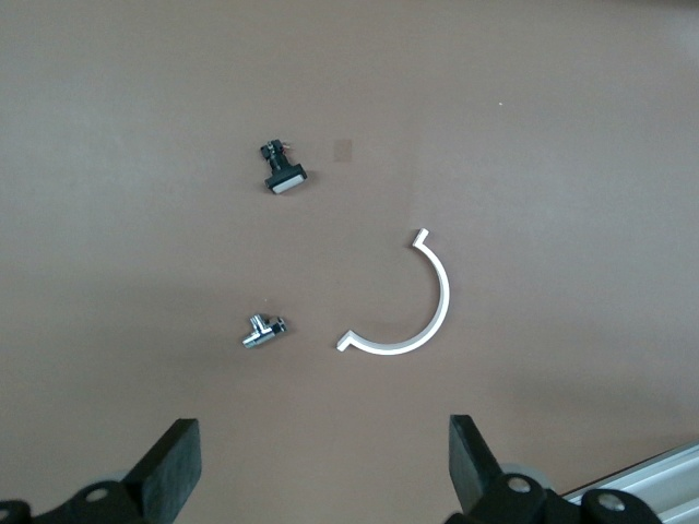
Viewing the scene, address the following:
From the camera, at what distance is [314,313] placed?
1.885ft

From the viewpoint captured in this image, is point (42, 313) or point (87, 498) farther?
point (42, 313)

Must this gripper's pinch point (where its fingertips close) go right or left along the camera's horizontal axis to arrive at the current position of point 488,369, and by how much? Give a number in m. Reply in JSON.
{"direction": "right", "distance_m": 0.197}

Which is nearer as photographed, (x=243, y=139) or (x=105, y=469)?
(x=243, y=139)

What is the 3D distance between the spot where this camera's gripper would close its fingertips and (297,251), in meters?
0.417

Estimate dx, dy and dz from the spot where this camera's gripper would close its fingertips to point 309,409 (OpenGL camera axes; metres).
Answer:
(-0.050, -0.136, -0.421)

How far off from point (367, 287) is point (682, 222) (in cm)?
43.2

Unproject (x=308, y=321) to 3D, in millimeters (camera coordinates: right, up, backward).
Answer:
(-60, -74, -575)

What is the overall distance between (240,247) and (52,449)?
392mm

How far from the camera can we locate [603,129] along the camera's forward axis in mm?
555

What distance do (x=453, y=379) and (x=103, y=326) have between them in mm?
487

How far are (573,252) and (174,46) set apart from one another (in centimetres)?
59.5

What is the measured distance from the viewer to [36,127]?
21.84 inches

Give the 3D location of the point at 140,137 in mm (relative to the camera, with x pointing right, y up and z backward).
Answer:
(-281, 172, -556)

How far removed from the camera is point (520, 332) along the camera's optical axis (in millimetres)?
576

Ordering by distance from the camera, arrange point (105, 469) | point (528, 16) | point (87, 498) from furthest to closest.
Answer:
point (105, 469)
point (528, 16)
point (87, 498)

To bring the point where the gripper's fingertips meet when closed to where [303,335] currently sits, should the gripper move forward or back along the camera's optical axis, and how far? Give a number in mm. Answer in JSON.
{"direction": "forward", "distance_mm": 413}

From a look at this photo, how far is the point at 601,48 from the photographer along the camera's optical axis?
1.793 feet

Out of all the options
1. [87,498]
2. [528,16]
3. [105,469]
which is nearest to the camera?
[87,498]

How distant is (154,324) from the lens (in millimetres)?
576

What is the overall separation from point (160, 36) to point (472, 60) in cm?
40.8

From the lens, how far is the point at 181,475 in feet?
0.446

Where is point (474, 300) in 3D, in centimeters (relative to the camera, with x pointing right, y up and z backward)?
(16.5, -4.6, -57.3)

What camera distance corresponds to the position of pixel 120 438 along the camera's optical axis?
588mm

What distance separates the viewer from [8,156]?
1.830 ft

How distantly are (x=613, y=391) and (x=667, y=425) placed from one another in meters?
0.092
